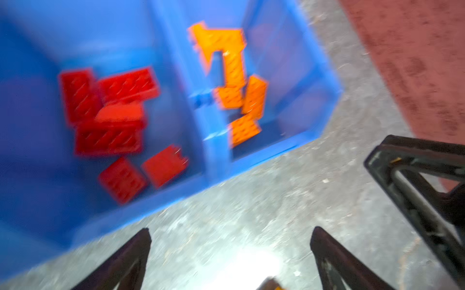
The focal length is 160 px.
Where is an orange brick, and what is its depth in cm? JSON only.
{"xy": [244, 128], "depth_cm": 23.9}
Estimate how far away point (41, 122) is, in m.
0.16
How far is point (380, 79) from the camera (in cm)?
38.2
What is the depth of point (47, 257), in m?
0.13
